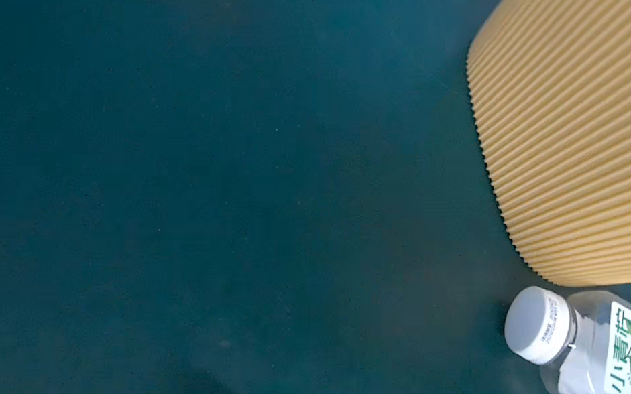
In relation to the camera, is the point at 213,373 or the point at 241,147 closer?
the point at 213,373

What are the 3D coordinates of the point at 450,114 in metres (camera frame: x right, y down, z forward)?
(0.091, -0.051, 0.291)

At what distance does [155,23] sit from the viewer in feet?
0.864

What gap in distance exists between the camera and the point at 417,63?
0.969 ft

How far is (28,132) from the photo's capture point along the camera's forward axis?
0.237m

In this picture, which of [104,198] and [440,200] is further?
[440,200]

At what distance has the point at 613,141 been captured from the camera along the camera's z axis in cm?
18.5

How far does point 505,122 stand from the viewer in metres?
0.260

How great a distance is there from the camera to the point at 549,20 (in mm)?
215

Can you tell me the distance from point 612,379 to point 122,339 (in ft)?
0.807

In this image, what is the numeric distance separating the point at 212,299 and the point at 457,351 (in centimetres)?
13.4

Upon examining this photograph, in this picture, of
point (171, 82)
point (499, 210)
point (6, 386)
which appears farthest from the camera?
point (499, 210)

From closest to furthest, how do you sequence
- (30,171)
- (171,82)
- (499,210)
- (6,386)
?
1. (6,386)
2. (30,171)
3. (171,82)
4. (499,210)

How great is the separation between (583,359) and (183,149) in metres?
0.233

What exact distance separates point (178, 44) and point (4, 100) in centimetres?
7.5

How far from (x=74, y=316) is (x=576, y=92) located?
9.68 inches

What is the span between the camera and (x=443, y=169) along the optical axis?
0.278 metres

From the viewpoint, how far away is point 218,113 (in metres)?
0.257

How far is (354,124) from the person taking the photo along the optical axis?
0.895ft

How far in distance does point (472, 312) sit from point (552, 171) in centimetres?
9.2

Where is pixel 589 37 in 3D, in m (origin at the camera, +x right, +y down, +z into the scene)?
(0.128, -0.071, 0.190)

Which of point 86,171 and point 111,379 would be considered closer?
point 111,379

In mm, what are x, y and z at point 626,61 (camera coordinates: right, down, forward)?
(135, -56, 170)
